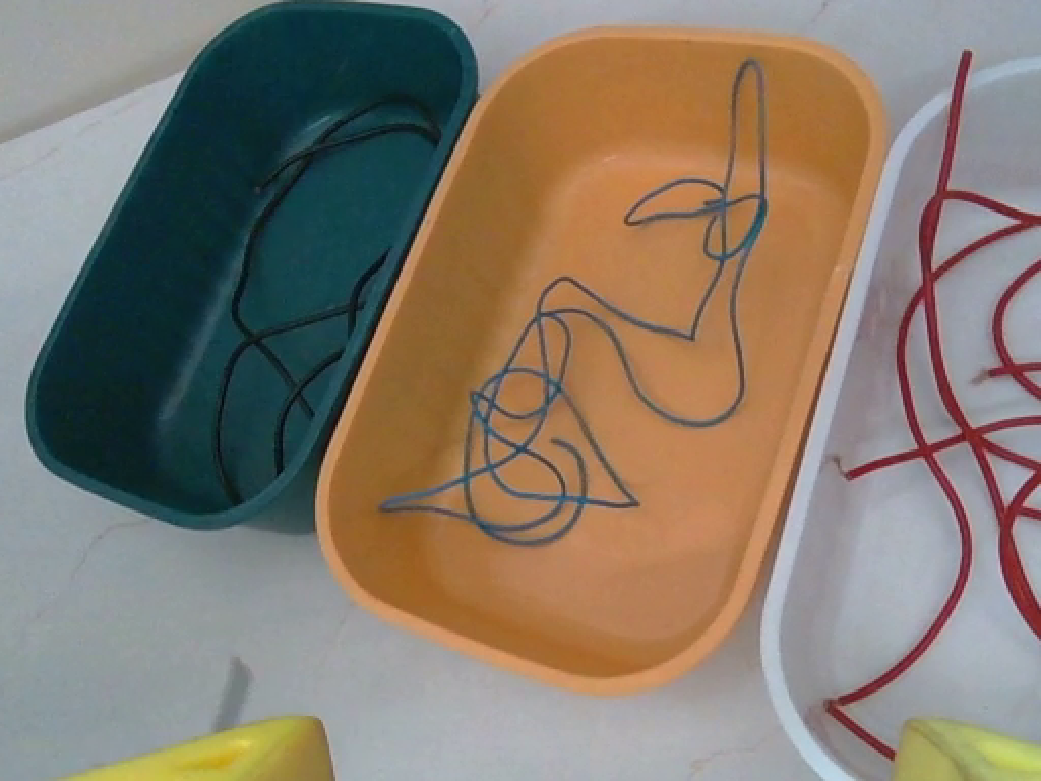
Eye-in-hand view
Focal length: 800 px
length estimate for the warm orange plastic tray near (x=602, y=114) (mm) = 242
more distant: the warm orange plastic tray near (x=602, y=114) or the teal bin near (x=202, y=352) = teal bin
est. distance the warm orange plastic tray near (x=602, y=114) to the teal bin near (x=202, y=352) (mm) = 236
